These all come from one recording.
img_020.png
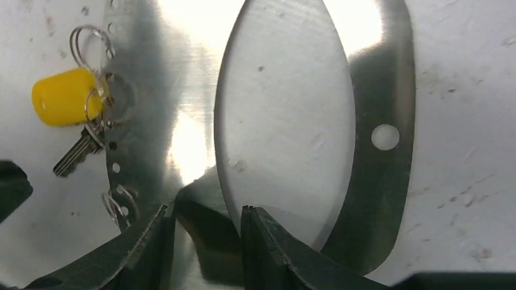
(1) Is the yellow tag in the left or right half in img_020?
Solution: left
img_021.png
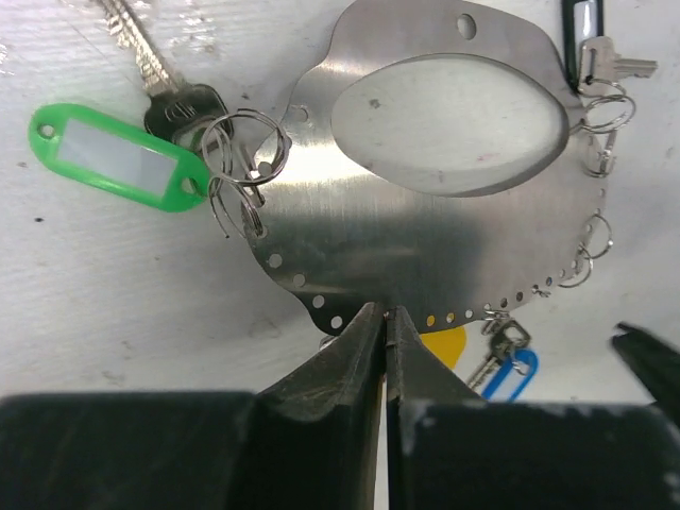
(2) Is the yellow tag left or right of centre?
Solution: right
